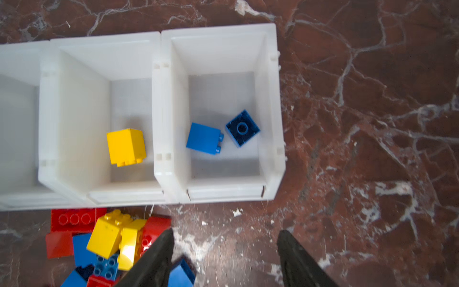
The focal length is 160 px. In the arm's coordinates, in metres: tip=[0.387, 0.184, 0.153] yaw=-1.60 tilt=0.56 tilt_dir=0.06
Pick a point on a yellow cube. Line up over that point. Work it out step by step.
Yellow cube: at (126, 144)
Spot straight below the gripper: (227, 196)
Error right in the picture: about -0.129 m
Error up in the picture: about 0.060 m
Picture right, in the arm's axes = (cos(yaw), sin(yaw)) = (cos(-1.60), sin(-1.60)) = (-0.029, -1.000)
Picture up, in the arm's axes = (-sin(yaw), cos(yaw)) = (1.000, -0.029)
Move = error right * picture right + error up * picture up = -0.129 * (-0.029, -1.000) + 0.060 * (1.000, -0.029) = (0.064, 0.127) m
Goal = tip + move = (0.387, 0.184) + (0.064, 0.127) = (0.451, 0.311) m
Distance to move = sqrt(0.064^2 + 0.127^2) = 0.142 m
Lined up to begin with (within 0.02 m)? 0.142 >= 0.02, so no
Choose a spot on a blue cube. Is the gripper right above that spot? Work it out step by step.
Blue cube: at (243, 129)
Spot straight below the gripper: (227, 196)
Error right in the picture: about 0.021 m
Error up in the picture: about 0.078 m
Picture right, in the arm's axes = (cos(yaw), sin(yaw)) = (cos(-1.60), sin(-1.60)) = (-0.029, -1.000)
Picture up, in the arm's axes = (-sin(yaw), cos(yaw)) = (1.000, -0.029)
Move = error right * picture right + error up * picture up = 0.021 * (-0.029, -1.000) + 0.078 * (1.000, -0.029) = (0.077, -0.023) m
Goal = tip + move = (0.387, 0.184) + (0.077, -0.023) = (0.464, 0.161) m
Distance to move = sqrt(0.077^2 + (-0.023)^2) = 0.080 m
Lined up (within 0.02 m)? 0.080 >= 0.02, so no
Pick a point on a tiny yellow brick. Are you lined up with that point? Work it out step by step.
Tiny yellow brick: at (131, 233)
Spot straight below the gripper: (227, 196)
Error right in the picture: about -0.123 m
Error up in the picture: about -0.047 m
Picture right, in the arm's axes = (cos(yaw), sin(yaw)) = (cos(-1.60), sin(-1.60)) = (-0.029, -1.000)
Picture up, in the arm's axes = (-sin(yaw), cos(yaw)) = (1.000, -0.029)
Move = error right * picture right + error up * picture up = -0.123 * (-0.029, -1.000) + (-0.047) * (1.000, -0.029) = (-0.043, 0.124) m
Goal = tip + move = (0.387, 0.184) + (-0.043, 0.124) = (0.344, 0.308) m
Distance to move = sqrt((-0.043)^2 + 0.124^2) = 0.131 m
Lined up (within 0.02 m)? 0.131 >= 0.02, so no
